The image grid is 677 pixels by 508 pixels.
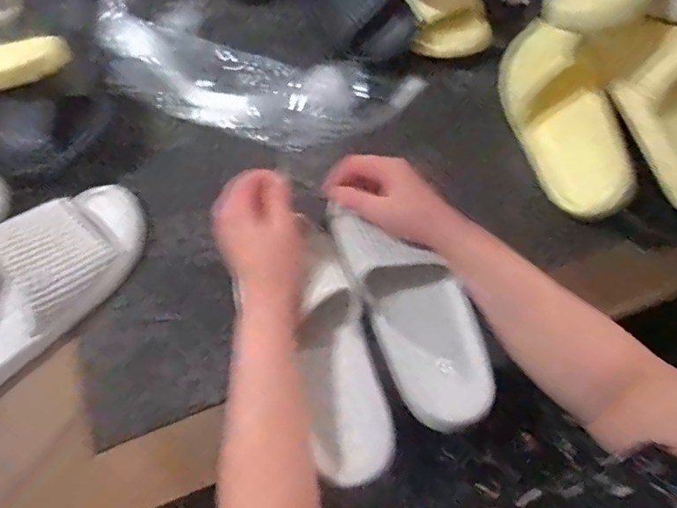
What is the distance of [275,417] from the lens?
1.343ft

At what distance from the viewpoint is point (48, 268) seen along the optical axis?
1.538ft

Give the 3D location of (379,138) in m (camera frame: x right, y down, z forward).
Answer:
(0.050, -0.143, 0.606)

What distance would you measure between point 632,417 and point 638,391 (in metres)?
0.02

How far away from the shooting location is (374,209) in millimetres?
466

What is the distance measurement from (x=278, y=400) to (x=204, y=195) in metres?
0.26

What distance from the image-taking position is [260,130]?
0.58m

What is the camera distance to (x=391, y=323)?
1.539 feet

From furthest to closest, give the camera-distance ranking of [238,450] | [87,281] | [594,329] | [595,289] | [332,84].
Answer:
[332,84] → [595,289] → [87,281] → [594,329] → [238,450]

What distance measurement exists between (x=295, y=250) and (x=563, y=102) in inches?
13.72

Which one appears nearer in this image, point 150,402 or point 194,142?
point 150,402

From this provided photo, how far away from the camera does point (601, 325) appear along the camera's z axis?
43.1 cm

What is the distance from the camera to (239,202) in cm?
44.1

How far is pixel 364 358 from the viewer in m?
0.46

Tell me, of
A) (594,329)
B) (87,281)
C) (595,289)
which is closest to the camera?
(594,329)

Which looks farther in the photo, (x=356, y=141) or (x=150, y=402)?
(x=356, y=141)

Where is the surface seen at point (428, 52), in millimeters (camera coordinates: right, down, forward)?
(115, -262, 634)

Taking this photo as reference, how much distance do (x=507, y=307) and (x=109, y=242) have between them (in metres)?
0.40

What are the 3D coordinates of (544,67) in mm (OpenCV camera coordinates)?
(221, -203, 534)

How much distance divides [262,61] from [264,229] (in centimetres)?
30.5

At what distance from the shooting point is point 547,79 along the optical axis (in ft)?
1.77

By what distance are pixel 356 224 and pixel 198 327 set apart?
19.2cm
